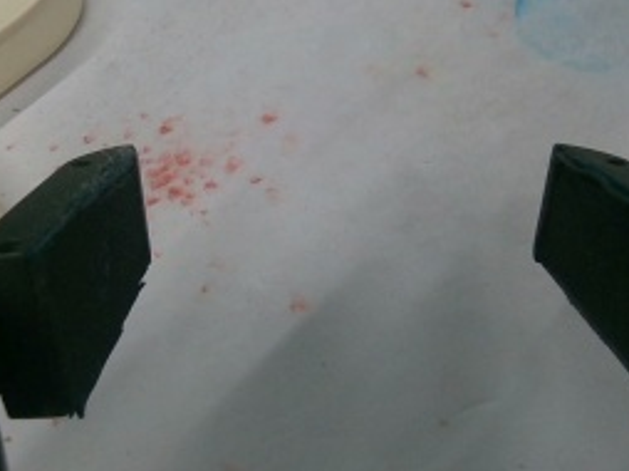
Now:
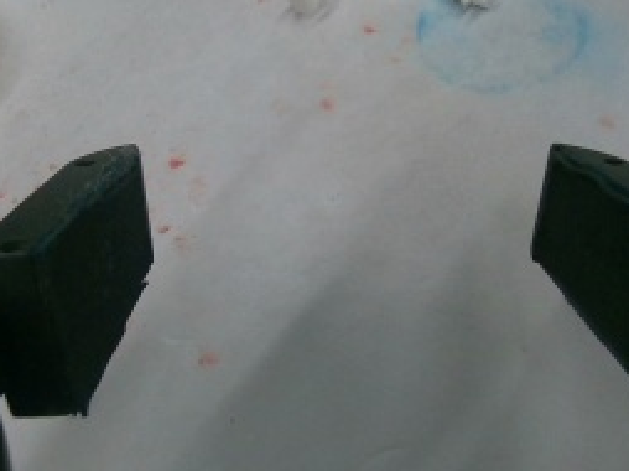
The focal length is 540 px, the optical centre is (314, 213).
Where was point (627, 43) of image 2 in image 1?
out of view
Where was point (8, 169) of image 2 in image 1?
[99, 116]
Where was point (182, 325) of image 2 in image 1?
[272, 272]
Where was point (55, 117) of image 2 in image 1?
[147, 70]
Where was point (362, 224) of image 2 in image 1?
[458, 187]
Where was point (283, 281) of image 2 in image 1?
[376, 236]
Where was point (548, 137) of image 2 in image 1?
out of view
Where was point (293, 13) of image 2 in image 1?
out of view
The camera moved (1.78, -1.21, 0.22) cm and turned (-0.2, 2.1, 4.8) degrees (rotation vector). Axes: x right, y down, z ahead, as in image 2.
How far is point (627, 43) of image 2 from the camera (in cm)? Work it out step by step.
In image 1: out of view, so can't triangulate
Depth ≈ 13.8 cm
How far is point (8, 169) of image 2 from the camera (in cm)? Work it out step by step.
In image 1: (99, 116)
Lens distortion: small
With the camera's turn undone = (99, 116) rotated by (0.2, -2.1, -4.8) degrees = (68, 132)
Shift in x = 68 − 8 = 60 px
Pixels from centre = 68 − 314 = -246 px
Depth = (focal length × move right − pixels from centre × move ahead) / shift = (540 × 1.78 − (-246) × 0.22) / 60 = (961.2 − (-54.12)) / 60 = 1015.32 / 60 = 16.9 cm
